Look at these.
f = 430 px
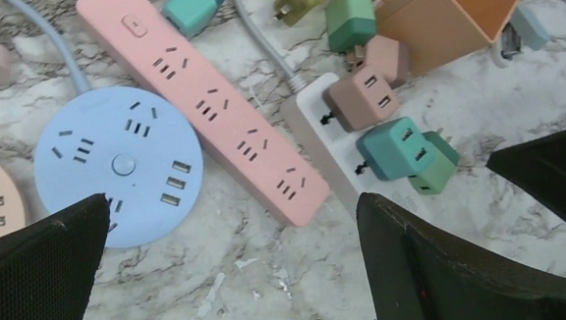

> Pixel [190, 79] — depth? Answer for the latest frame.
30.4 centimetres
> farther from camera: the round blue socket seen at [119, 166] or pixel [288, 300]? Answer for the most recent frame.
pixel [288, 300]
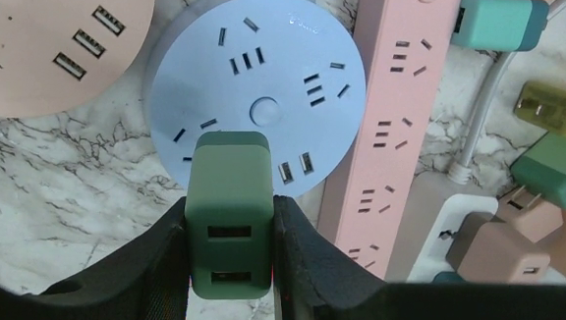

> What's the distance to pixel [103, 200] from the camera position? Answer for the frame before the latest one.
14.2 centimetres
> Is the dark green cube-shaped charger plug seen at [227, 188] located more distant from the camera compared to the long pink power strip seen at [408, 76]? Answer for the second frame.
no
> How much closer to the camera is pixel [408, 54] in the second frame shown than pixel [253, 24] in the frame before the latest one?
13.9 centimetres
